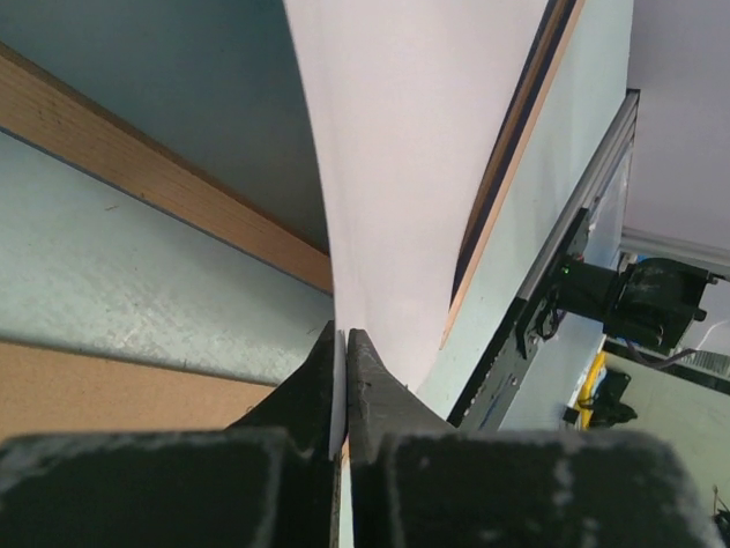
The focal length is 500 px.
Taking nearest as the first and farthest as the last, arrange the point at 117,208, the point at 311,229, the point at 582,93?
the point at 117,208 < the point at 311,229 < the point at 582,93

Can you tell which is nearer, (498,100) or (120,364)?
(120,364)

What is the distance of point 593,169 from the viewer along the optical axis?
62.2 centimetres

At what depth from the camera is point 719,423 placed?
291.6cm

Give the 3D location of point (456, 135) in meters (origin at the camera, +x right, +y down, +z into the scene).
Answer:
(0.057, -0.087, 0.313)

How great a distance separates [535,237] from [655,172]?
15.59 inches

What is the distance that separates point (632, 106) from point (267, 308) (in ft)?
2.184

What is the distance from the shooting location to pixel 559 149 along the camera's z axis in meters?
0.507

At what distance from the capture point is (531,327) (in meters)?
0.570

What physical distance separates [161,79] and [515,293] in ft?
1.434

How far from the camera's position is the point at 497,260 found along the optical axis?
454 millimetres

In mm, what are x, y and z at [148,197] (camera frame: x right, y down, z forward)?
(-66, -23, 149)

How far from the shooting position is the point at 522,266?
1.697ft

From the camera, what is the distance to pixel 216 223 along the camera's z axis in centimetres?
17.2

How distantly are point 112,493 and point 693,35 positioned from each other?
2.545ft

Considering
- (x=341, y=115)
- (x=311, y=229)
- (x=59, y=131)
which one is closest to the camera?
(x=59, y=131)

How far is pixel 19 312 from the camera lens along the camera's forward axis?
5.66 inches

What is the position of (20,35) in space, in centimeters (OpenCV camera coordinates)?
(-8.9, -6.1, 12.5)

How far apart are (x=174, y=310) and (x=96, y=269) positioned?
0.036m

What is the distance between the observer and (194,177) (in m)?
0.160

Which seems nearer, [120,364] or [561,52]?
[120,364]

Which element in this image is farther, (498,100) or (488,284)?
(488,284)

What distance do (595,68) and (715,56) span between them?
0.221 m
